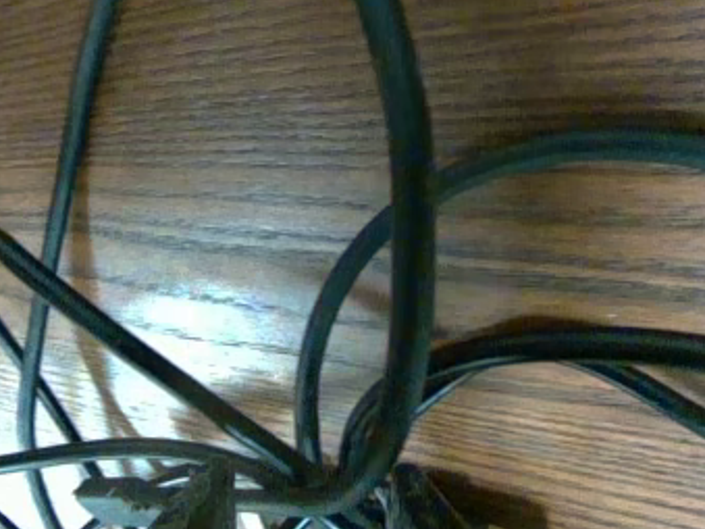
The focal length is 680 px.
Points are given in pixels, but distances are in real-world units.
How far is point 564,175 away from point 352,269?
37mm

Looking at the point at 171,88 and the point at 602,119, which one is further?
the point at 171,88

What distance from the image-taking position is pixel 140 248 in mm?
139

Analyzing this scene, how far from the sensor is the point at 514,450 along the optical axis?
115 mm

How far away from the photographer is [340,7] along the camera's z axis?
3.81 inches

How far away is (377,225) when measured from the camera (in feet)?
0.352

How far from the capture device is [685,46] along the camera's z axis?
80mm

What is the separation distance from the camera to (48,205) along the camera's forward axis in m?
0.147

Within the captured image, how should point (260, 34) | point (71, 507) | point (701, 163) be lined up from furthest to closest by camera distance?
point (71, 507) > point (260, 34) > point (701, 163)

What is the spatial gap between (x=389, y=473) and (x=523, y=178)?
0.147 feet

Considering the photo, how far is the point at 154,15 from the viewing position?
0.113 meters

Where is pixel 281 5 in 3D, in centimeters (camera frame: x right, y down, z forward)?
(-1.1, -3.9, 10.1)

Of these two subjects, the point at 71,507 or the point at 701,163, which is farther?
the point at 71,507

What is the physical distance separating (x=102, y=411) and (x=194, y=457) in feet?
0.115

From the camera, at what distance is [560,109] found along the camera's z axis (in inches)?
3.50

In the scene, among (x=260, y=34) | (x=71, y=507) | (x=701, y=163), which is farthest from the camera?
(x=71, y=507)

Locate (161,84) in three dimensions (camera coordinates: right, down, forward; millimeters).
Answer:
(-34, -32, 118)

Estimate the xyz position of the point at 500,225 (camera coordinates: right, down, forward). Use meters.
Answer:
(0.021, -0.006, 0.100)

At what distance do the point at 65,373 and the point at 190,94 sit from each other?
0.307ft

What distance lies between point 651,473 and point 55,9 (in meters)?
0.130

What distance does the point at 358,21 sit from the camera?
3.79 inches
